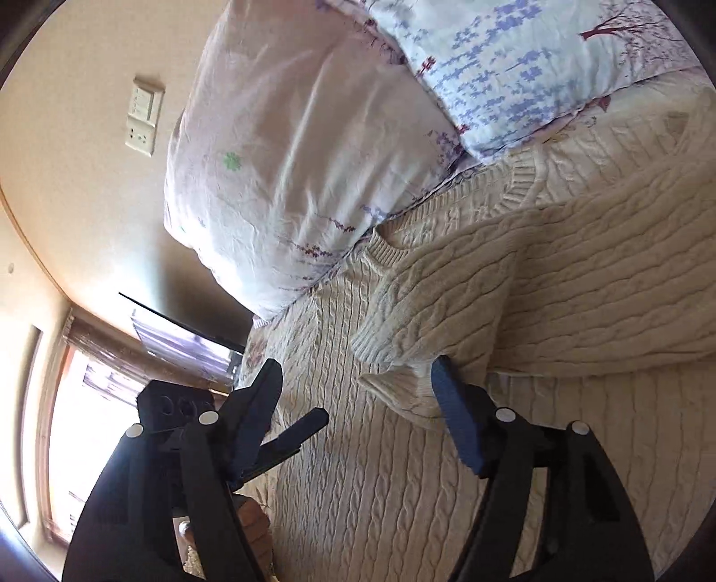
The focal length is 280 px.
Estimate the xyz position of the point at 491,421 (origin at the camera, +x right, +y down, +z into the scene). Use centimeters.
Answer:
(4.1, 4.0, 7.0)

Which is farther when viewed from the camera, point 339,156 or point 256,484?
point 256,484

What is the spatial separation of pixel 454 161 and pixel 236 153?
231 mm

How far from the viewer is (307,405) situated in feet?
0.964

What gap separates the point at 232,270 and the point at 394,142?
1.022 feet

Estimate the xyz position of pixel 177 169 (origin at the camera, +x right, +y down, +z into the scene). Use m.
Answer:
(-0.239, -0.163, 0.283)

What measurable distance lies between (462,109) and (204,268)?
764mm

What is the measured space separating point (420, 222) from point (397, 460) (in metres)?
0.218

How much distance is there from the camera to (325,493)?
0.208m

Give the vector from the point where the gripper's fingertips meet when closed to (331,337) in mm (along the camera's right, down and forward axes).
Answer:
(-31, 16, 182)

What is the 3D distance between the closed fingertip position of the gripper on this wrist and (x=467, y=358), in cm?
5.1

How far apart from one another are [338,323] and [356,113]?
0.733 feet

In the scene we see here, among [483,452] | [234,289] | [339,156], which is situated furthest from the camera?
[234,289]

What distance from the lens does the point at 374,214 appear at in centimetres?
30.6

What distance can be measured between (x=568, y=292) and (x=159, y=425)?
282 mm

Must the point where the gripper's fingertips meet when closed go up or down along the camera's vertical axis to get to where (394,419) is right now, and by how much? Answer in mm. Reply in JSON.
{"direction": "down", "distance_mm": 68}

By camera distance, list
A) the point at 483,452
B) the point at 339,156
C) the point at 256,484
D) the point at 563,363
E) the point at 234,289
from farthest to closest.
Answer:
1. the point at 234,289
2. the point at 256,484
3. the point at 339,156
4. the point at 563,363
5. the point at 483,452

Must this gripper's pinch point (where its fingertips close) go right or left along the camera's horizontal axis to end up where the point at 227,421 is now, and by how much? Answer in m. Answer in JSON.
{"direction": "left", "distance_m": 0.042}

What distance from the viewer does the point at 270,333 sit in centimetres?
52.7

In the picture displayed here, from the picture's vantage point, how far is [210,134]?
0.240m

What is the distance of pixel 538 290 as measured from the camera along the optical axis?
131mm

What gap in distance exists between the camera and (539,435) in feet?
0.203

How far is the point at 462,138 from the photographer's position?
0.214m

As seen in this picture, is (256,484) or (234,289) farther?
(234,289)

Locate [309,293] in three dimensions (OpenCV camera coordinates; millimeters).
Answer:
(-72, 2, 410)

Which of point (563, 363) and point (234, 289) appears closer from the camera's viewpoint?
point (563, 363)

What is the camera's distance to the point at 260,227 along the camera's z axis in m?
0.319
